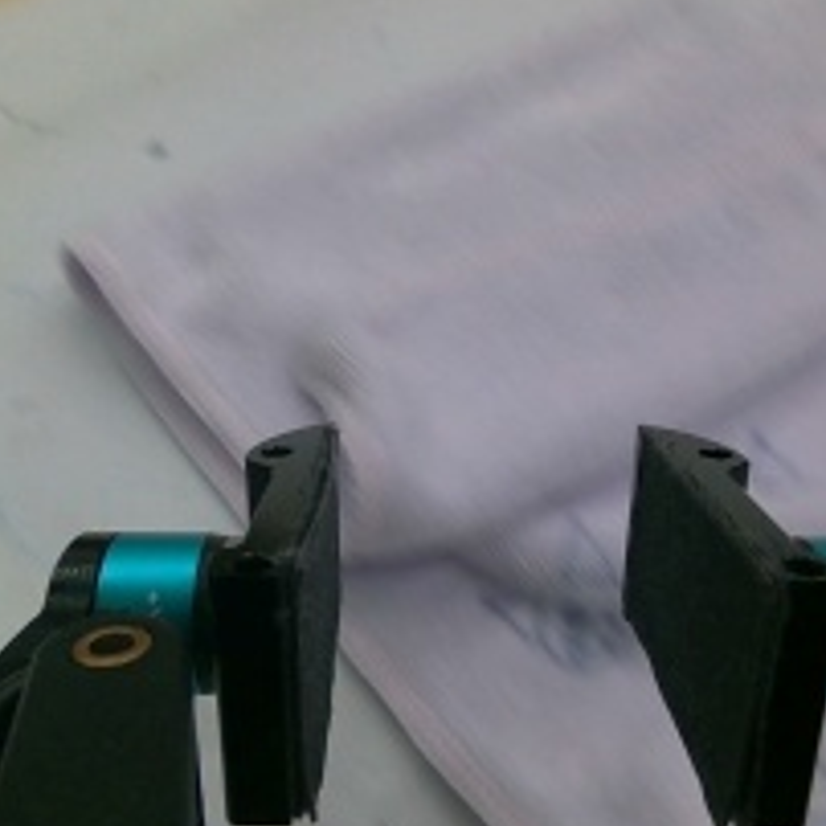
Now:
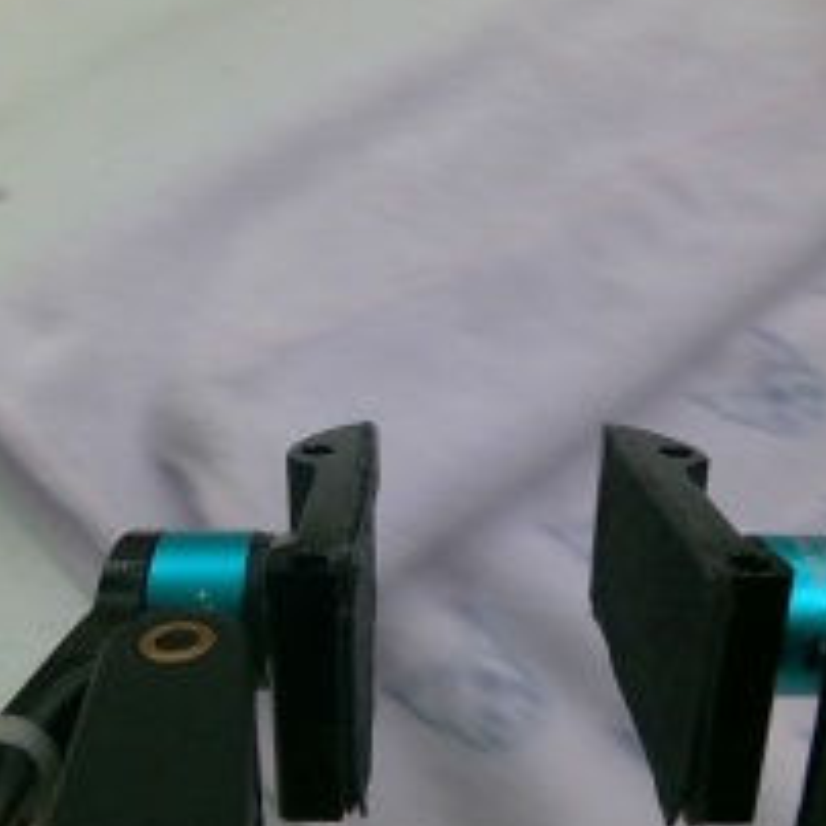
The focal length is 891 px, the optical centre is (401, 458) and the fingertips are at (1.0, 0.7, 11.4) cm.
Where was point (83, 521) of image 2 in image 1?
[226, 441]
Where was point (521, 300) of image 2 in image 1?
[664, 265]
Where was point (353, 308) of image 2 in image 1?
[492, 261]
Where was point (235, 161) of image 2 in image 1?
[385, 112]
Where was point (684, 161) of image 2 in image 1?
out of view
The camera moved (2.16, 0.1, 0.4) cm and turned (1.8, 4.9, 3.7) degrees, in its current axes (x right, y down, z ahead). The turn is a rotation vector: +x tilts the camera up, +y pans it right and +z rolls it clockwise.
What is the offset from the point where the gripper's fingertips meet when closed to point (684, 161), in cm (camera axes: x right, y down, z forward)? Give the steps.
Same point in image 1: out of view, so can't triangulate
Estimated depth ≈ 25.9 cm
Right of the camera = (x - centre x) · depth / focal length = (684 - 401) · 25.9 / 891 = 8.2 cm
Down from the camera = (y - centre y) · depth / focal length = (161 - 458) · 25.9 / 891 = -8.6 cm
From the fingertips = (right, down, depth) - fingertips = (8.2, -8.6, 25.9) - (1.0, 0.7, 11.4) = (7.2, -9.3, 14.5) cm
Between the fingers? no
